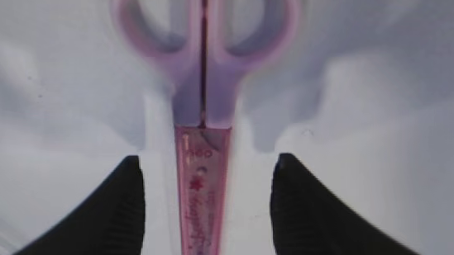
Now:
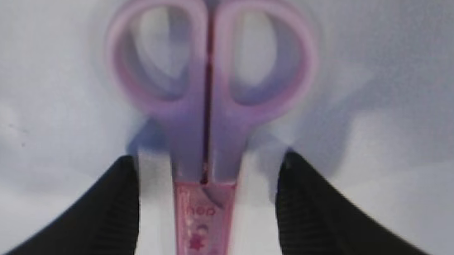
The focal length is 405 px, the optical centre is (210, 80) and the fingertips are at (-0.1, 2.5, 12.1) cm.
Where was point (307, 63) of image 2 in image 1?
[291, 16]
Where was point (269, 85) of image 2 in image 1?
[258, 37]
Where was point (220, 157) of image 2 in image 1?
[216, 104]
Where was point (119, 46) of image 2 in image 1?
[124, 3]
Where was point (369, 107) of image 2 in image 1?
[348, 56]
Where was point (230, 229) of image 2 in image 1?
[226, 169]
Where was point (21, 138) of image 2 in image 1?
[38, 90]
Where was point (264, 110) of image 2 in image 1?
[254, 59]
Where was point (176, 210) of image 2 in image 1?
[177, 152]
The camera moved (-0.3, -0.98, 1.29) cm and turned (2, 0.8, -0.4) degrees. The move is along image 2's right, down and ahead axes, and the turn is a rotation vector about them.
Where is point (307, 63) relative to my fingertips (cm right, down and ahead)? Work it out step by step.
Same point in image 1: (291, 16)
Lens distortion: small
Corrected for the turn = (291, 16) rotated by (-2, -0.8, 0.4) degrees = (285, 31)
Disparity in y = 31 - 63 = -32 px
Pixels from centre = 31 - 80 = -49 px
Depth = (focal length · move down - pixels from centre · move ahead) / disparity = (405 · (-0.98) - (-49) · 1.29) / (-32) = (-396.9 - (-63.21)) / (-32) = -333.69 / (-32) = 10.4 cm
Right of the camera = (x - centre x) · depth / focal length = (307 - 210) · 10.4 / 405 = 2.5 cm
Down from the camera = (y - centre y) · depth / focal length = (63 - 80) · 10.4 / 405 = -0.4 cm
From the fingertips = (right, down, depth) - fingertips = (2.5, -0.4, 10.4) - (-0.1, 2.5, 12.1) = (2.6, -2.9, -1.7) cm
Between the fingers? no
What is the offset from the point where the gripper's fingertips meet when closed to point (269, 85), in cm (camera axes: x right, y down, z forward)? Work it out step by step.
Same point in image 1: (258, 37)
Lens distortion: small
Corrected for the turn = (258, 37) rotated by (-2, -0.8, 0.4) degrees = (252, 52)
Disparity in y = 52 - 85 = -33 px
Pixels from centre = 52 - 80 = -28 px
Depth = (focal length · move down - pixels from centre · move ahead) / disparity = (405 · (-0.98) - (-28) · 1.29) / (-33) = (-396.9 - (-36.12)) / (-33) = -360.78 / (-33) = 10.9 cm
Right of the camera = (x - centre x) · depth / focal length = (269 - 210) · 10.9 / 405 = 1.6 cm
Down from the camera = (y - centre y) · depth / focal length = (85 - 80) · 10.9 / 405 = 0.1 cm
From the fingertips = (right, down, depth) - fingertips = (1.6, 0.1, 10.9) - (-0.1, 2.5, 12.1) = (1.7, -2.4, -1.2) cm
Between the fingers? no
